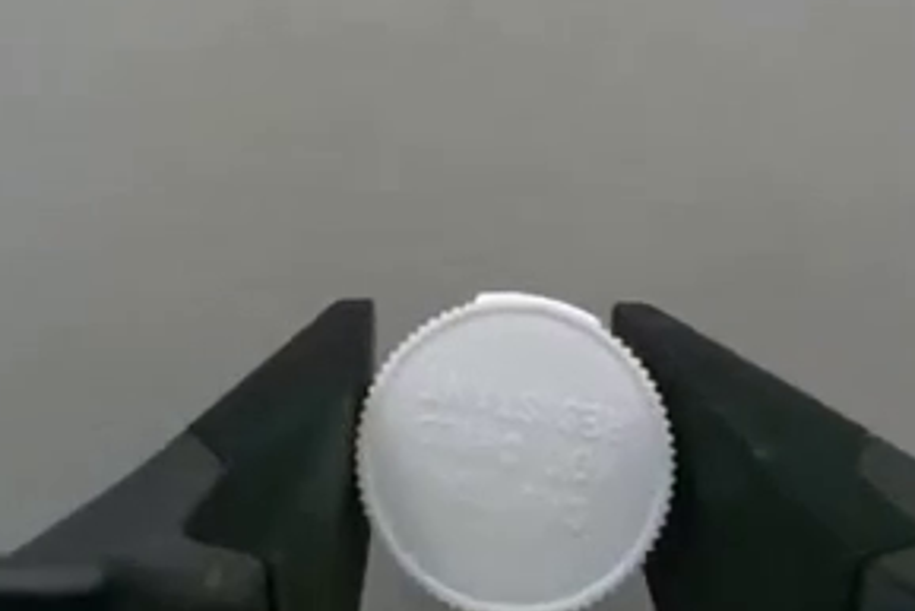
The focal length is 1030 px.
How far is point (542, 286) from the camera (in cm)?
15.5
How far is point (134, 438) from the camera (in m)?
0.153
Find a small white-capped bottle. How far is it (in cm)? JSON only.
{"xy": [517, 460], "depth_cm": 8.0}
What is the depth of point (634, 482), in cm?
8.0
